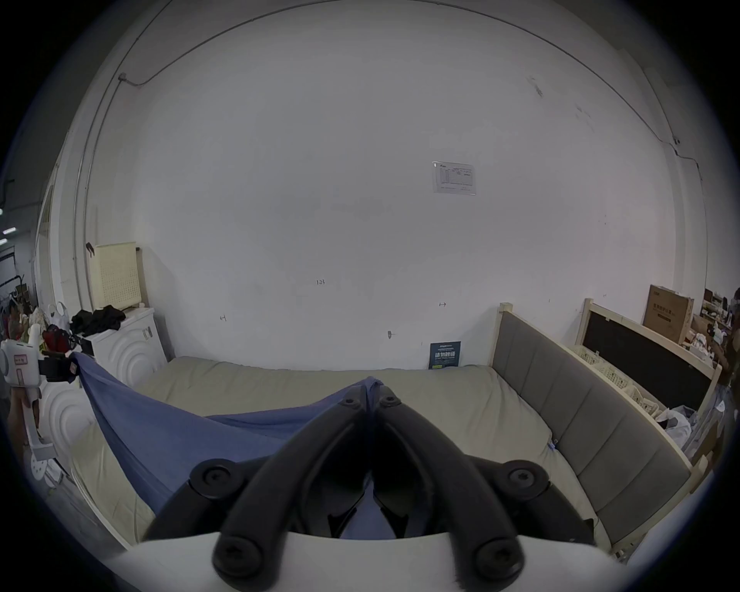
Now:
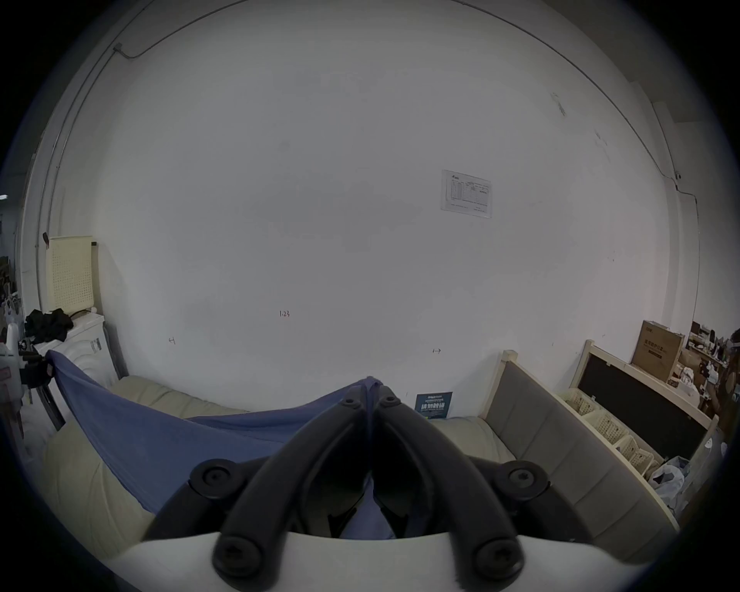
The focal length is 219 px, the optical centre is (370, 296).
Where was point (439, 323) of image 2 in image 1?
[442, 281]
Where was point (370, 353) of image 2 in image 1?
[389, 309]
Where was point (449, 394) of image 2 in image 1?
[458, 344]
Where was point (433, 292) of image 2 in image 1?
[434, 256]
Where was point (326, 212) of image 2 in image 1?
[346, 203]
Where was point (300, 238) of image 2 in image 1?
[329, 224]
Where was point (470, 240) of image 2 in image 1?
[460, 214]
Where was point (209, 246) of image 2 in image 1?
[256, 237]
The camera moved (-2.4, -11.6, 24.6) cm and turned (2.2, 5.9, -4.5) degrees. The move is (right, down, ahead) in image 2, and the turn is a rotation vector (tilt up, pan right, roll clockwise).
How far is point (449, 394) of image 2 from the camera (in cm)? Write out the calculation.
Match in image 1: (458, 344)
Lens distortion: too large to triangulate
Estimated depth ≈ 91.3 cm
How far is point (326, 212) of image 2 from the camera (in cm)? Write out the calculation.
Match in image 1: (346, 203)
Lens distortion: small
Corrected for the turn = (346, 203) rotated by (-2.2, -5.9, 4.5) degrees = (331, 209)
Disparity in x = 331 - 326 = 5 px, too small to triangulate
Estimated depth ≈ 73.1 cm
